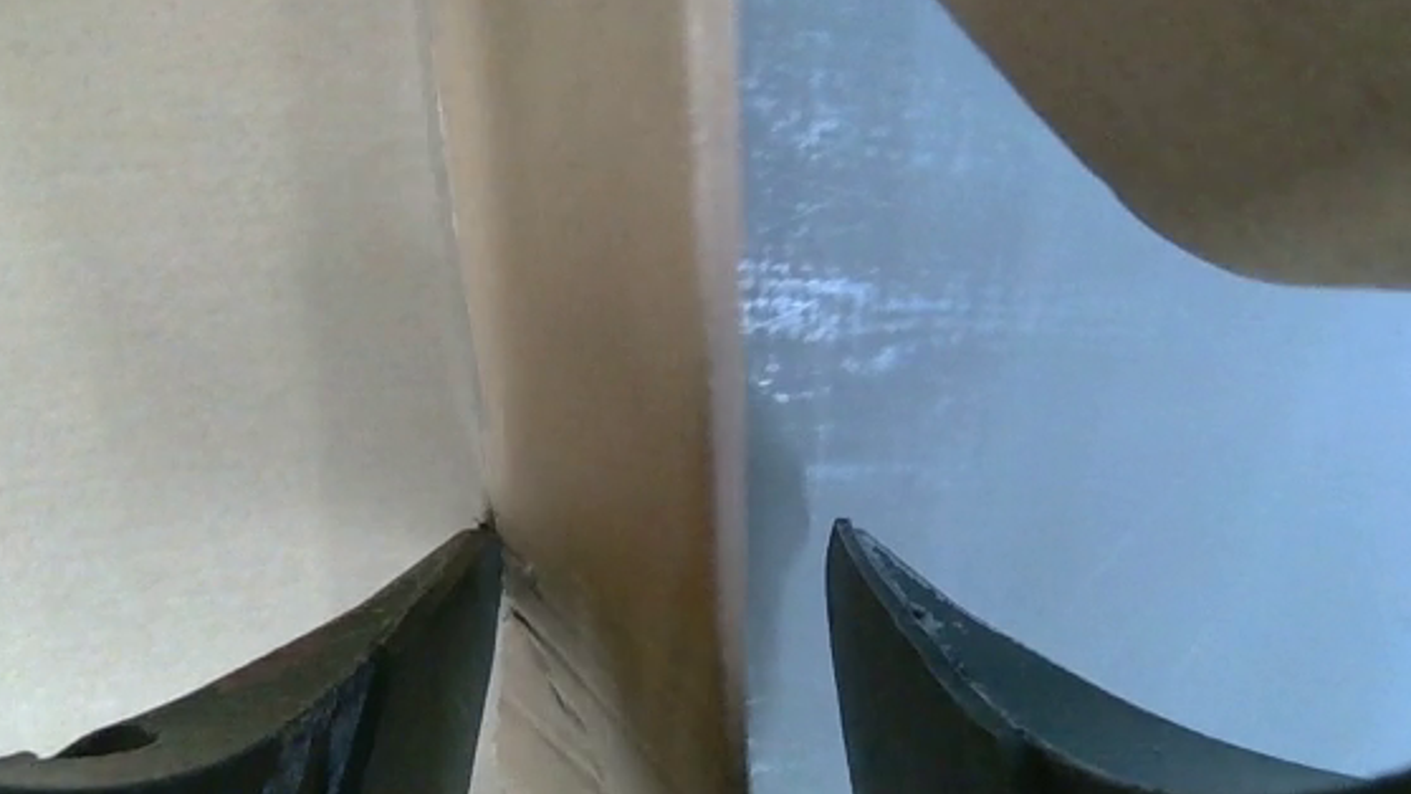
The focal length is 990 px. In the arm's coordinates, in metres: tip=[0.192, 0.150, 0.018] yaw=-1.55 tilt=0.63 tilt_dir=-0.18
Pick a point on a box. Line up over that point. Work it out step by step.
Box: at (309, 152)
Where the gripper would land: (662, 547)
Offset right in the picture ≈ -0.048 m
Offset up in the picture ≈ 0.057 m
Picture right, in the arm's axes = (cos(yaw), sin(yaw)) = (cos(-1.55), sin(-1.55)) = (0.021, -1.000)
Picture up, in the arm's axes = (-sin(yaw), cos(yaw)) = (1.000, 0.021)
Move = offset right · picture right + offset up · picture up = -0.048 · (0.021, -1.000) + 0.057 · (1.000, 0.021) = (0.056, 0.049) m
Target = tip + move = (0.192, 0.150) + (0.056, 0.049) = (0.248, 0.199) m
Distance to move = √(0.056² + 0.049²) = 0.074 m
Already lined up (within 0.02 m)? 0.074 ≥ 0.02, so no
